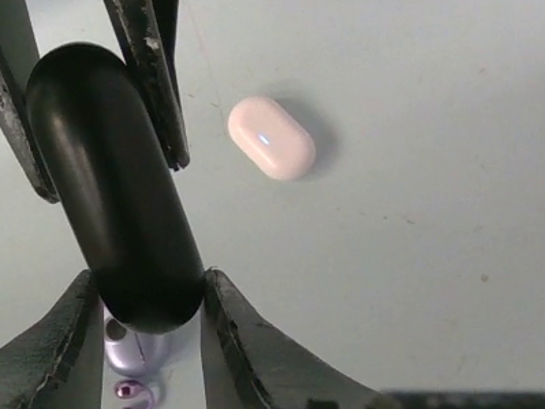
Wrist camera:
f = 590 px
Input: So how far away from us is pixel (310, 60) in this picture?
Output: I'd say 44 centimetres.
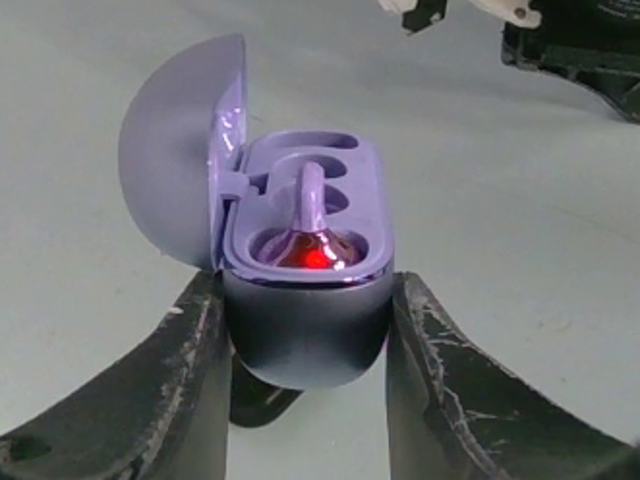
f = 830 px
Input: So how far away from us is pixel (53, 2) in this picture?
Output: I'd say 59 centimetres.
